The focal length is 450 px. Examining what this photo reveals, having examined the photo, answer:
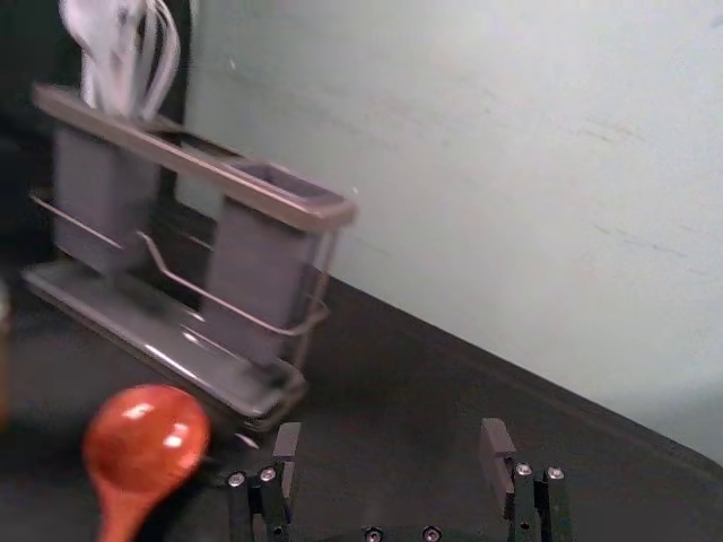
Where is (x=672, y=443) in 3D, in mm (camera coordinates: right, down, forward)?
(322, 177, 454)

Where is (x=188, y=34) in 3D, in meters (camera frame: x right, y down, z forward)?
(-0.336, -0.464, 0.859)

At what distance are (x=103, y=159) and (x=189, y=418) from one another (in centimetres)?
18.7

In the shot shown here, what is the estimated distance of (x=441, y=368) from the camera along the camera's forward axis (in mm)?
448

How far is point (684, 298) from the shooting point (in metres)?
0.684

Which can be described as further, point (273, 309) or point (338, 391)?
point (338, 391)

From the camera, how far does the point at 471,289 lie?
813 millimetres

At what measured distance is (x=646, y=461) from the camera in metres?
0.414

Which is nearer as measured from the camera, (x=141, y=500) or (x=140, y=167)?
(x=141, y=500)

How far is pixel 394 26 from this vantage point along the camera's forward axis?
0.739m

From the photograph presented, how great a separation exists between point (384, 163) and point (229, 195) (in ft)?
1.908

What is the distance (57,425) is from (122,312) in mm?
118

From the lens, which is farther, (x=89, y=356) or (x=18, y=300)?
(x=18, y=300)

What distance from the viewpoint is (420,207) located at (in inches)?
31.81

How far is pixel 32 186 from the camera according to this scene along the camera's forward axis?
0.539 metres

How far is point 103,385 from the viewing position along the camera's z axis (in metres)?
0.298

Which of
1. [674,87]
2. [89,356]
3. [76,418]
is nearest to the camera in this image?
[76,418]

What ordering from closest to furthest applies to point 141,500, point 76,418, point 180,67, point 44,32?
point 141,500 → point 76,418 → point 44,32 → point 180,67

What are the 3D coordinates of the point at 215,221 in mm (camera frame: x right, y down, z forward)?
(-199, -69, 608)

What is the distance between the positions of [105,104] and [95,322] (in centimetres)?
15.9

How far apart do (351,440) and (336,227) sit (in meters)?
0.159

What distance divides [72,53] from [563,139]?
2.787 ft

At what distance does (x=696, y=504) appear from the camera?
1.261ft
